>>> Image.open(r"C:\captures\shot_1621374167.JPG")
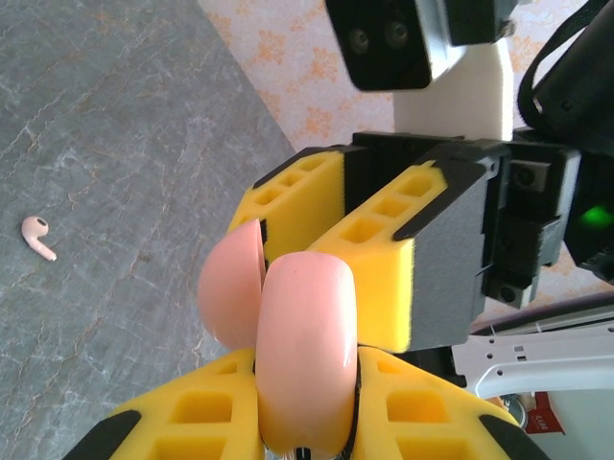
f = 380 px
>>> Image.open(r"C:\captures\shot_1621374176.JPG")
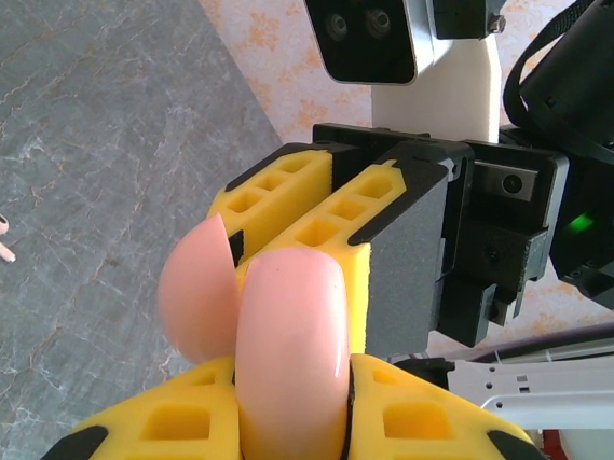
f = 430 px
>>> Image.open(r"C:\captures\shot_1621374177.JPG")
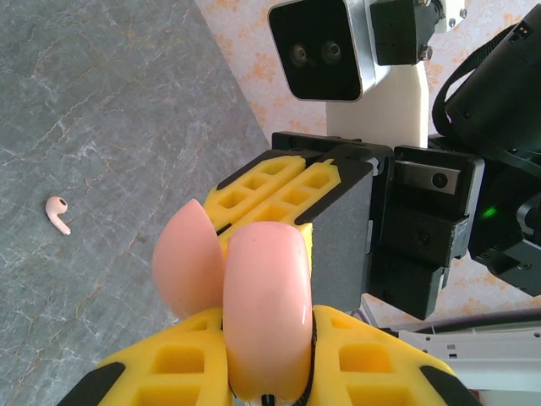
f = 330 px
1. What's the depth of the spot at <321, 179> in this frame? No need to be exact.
124 mm
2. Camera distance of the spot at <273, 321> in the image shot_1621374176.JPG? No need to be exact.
69 mm
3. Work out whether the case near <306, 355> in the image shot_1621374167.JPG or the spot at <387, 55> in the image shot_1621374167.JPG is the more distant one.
The spot at <387, 55> in the image shot_1621374167.JPG
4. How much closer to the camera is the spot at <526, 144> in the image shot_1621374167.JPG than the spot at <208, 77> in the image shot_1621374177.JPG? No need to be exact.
401 mm
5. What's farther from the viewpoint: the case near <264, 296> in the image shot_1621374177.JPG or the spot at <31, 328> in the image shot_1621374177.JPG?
The spot at <31, 328> in the image shot_1621374177.JPG
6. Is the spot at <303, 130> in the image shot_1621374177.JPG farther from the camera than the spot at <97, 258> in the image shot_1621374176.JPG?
Yep
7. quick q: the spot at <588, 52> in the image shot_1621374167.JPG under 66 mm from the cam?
Nope
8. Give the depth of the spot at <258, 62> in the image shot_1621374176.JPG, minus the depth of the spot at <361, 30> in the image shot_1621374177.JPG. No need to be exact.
522 mm
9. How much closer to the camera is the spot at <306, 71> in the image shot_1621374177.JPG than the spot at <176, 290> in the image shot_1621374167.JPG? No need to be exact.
198 mm
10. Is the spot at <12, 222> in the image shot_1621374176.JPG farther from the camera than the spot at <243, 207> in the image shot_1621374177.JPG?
Yep
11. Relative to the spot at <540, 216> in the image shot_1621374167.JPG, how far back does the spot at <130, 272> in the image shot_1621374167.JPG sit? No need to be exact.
182 mm
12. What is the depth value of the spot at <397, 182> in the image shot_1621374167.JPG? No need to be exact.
119 mm
